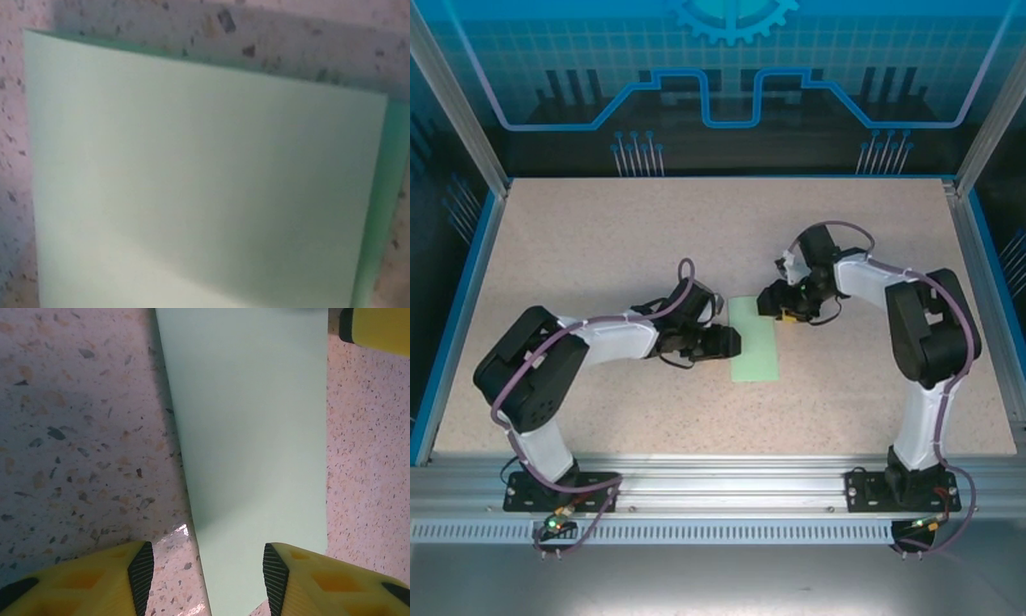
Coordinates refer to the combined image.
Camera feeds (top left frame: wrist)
The sheet at (198, 237) or point (68, 168), which one's closer?

the sheet at (198, 237)

Point (159, 232) or point (351, 37), which one's closer?

point (351, 37)

what's the real distance point (308, 19) to the sheet at (198, 237)
Answer in centimetres. Roughly is fine.

5 cm

what depth is point (308, 19) at
Answer in centimetres. Roughly is fine.

9 cm

In three-dimensional space, how far apart are point (351, 37) and point (341, 196)? Answer in centimetres. Roughly is fine.

3 cm

14 cm — is point (303, 279) closer than that to the camera? Reply YES or NO.

YES

So is point (341, 196) further from the camera than 20 cm, would you say? Reply YES or NO.

NO

What's the distance between point (296, 97) and point (303, 279)? Answer in centimetres. Roughly is fine.

4 cm

